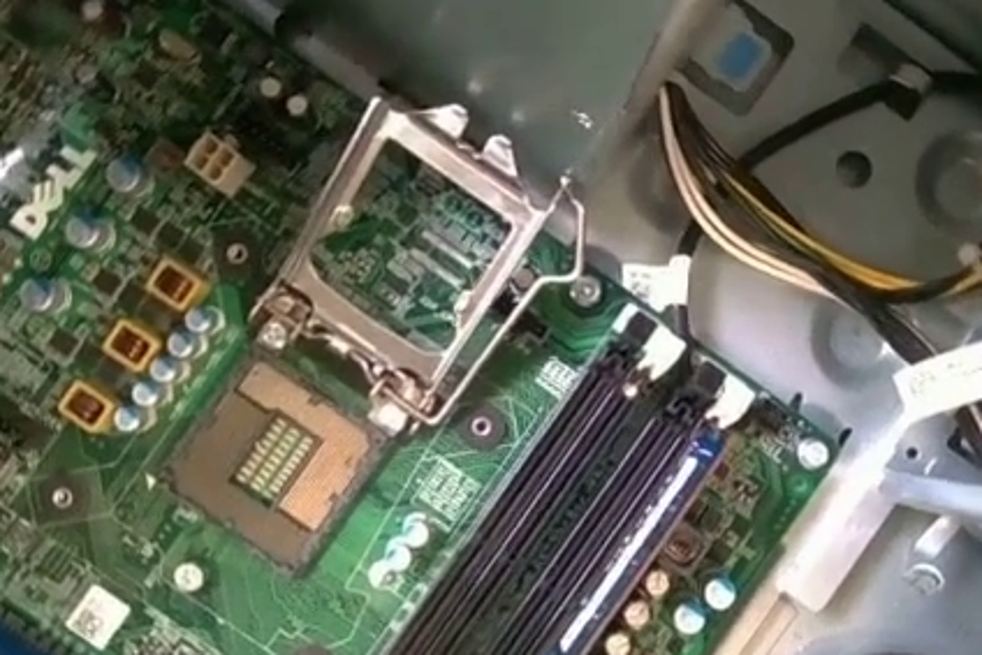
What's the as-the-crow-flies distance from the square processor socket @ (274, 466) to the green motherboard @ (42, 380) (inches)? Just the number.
2.4

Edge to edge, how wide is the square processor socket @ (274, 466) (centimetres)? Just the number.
4.0

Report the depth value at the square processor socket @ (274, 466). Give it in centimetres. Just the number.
23.0

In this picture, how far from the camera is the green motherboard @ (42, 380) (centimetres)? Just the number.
22.7

